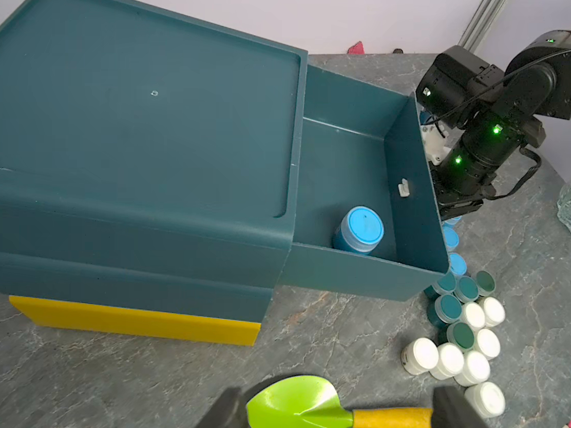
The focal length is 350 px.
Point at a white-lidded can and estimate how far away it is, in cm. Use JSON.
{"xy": [418, 357], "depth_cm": 39.4}
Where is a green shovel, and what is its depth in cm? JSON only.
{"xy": [298, 416], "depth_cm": 35.1}
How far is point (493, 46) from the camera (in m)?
0.863
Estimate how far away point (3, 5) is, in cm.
45.3
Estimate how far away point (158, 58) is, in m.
0.253
